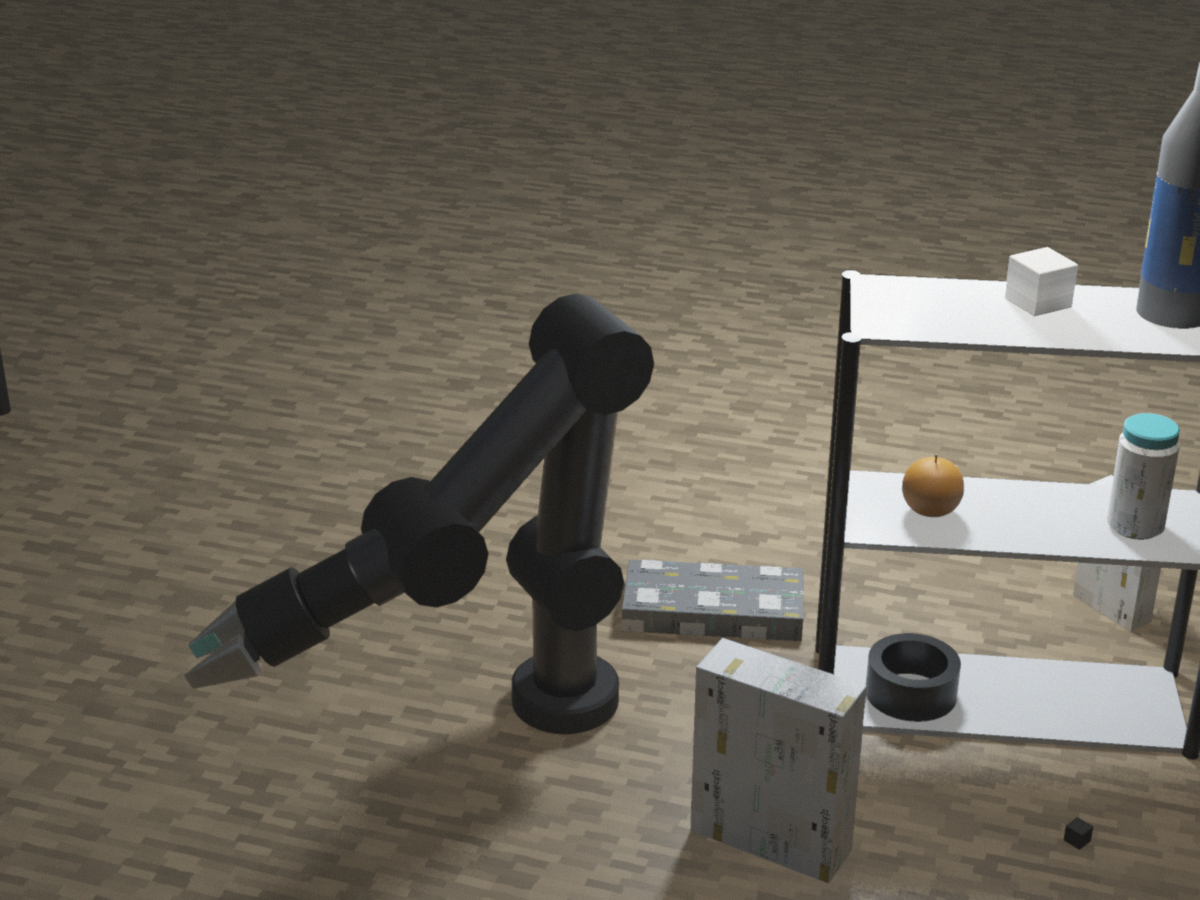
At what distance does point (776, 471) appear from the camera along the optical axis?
8.747 ft

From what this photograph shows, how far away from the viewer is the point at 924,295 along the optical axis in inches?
79.10

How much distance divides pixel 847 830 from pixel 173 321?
5.152 ft

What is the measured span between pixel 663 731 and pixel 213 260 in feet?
4.85

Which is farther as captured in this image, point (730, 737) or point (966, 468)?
point (966, 468)

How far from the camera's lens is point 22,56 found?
4215 mm

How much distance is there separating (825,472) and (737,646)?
0.76 meters

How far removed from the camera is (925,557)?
2477 mm

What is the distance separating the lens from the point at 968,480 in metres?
2.16

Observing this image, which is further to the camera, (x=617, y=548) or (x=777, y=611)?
(x=617, y=548)

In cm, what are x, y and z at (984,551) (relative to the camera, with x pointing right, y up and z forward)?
(40.7, -10.8, 203.0)

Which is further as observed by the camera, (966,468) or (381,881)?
(966,468)

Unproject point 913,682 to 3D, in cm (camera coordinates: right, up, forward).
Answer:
(35.2, -26.1, 215.1)

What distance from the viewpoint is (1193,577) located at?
2184 mm

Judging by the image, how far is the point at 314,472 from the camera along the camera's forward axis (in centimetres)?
265.9

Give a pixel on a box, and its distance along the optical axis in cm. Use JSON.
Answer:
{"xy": [776, 758], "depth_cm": 191.0}

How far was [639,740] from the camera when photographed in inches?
84.59

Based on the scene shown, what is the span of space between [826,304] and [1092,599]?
0.90 metres
